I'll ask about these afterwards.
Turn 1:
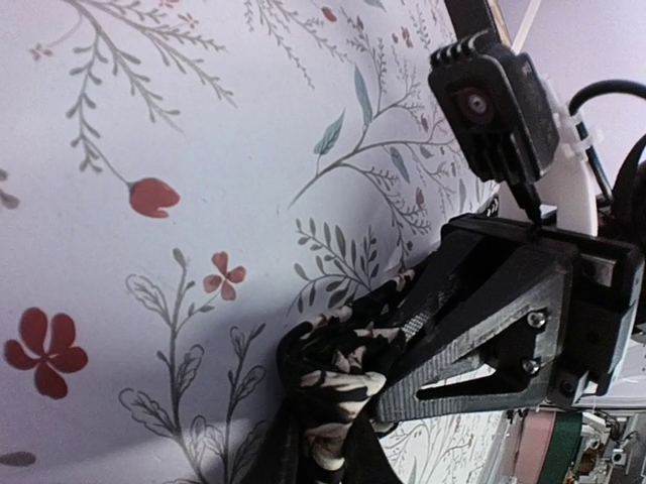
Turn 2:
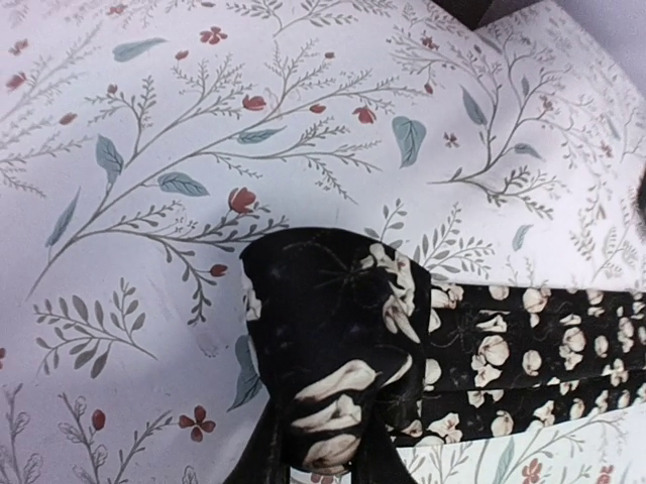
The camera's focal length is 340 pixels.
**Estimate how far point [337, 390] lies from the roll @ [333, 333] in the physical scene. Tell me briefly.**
About 13 millimetres apart.

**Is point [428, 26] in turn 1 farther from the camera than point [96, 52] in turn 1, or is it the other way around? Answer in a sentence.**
The more distant is point [428, 26] in turn 1.

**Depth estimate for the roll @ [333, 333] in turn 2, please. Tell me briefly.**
Maybe 74 millimetres.

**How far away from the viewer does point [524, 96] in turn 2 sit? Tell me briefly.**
About 209 millimetres.

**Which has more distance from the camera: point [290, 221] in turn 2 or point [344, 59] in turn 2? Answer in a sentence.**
I think point [344, 59] in turn 2.

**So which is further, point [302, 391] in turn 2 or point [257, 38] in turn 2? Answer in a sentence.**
Point [257, 38] in turn 2 is further away.

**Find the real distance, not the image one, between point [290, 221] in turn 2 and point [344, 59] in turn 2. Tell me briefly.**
Around 107 millimetres, point to point.

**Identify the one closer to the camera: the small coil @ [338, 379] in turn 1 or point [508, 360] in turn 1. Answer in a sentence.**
That would be the small coil @ [338, 379] in turn 1.

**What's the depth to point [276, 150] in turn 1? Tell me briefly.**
Approximately 99 millimetres.

